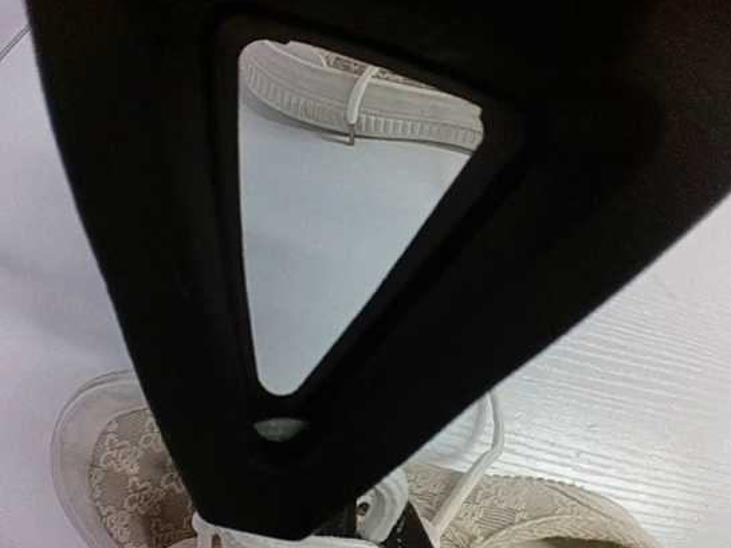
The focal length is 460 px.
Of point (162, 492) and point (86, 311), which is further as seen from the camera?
point (86, 311)

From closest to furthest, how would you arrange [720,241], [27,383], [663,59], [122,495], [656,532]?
[663,59] → [122,495] → [656,532] → [27,383] → [720,241]

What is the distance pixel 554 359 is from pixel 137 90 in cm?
21.8

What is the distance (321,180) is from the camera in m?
0.249

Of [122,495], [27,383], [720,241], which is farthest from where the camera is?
[720,241]

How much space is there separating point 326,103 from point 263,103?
0.184 feet

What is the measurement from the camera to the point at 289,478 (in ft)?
0.156

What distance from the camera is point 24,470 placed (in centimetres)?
17.8

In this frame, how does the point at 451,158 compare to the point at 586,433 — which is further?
the point at 451,158

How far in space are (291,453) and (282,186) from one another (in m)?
0.214

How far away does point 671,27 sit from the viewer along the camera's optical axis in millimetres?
24

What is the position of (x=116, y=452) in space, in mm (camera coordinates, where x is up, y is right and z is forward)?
(-65, -93, 143)

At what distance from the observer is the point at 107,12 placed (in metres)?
0.023

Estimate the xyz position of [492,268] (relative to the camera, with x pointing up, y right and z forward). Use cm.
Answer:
(0.0, 1.1, 3.8)

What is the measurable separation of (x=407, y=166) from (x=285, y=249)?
84mm

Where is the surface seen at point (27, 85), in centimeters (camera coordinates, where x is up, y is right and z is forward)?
(16.4, -29.1, 29.7)

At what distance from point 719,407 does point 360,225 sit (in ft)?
0.748

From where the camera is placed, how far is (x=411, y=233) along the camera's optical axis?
235 mm

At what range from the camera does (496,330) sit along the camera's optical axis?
0.130ft

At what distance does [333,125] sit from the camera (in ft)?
0.835

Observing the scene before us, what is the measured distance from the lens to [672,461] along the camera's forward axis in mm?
184

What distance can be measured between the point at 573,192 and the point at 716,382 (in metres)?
0.256

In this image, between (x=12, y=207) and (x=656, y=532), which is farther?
(x=12, y=207)
